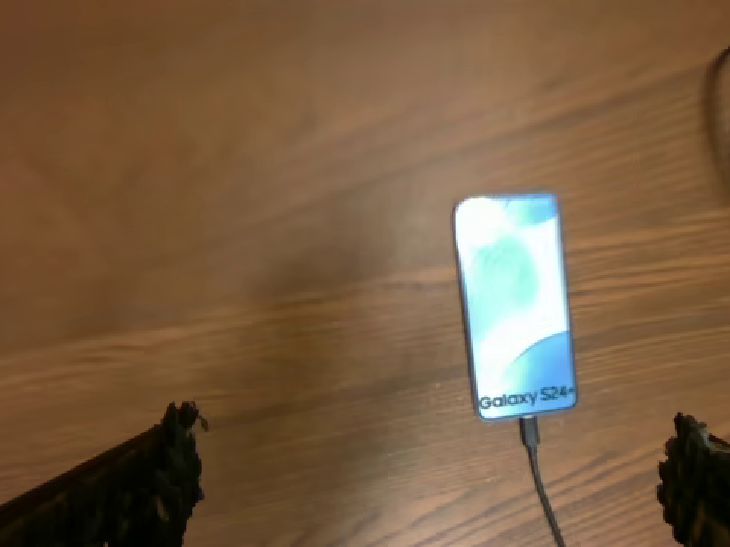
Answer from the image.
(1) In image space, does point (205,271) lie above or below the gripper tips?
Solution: above
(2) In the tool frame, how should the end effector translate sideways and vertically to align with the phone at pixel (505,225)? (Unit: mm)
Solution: 49 right, 53 down
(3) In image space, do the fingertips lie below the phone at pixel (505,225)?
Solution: yes
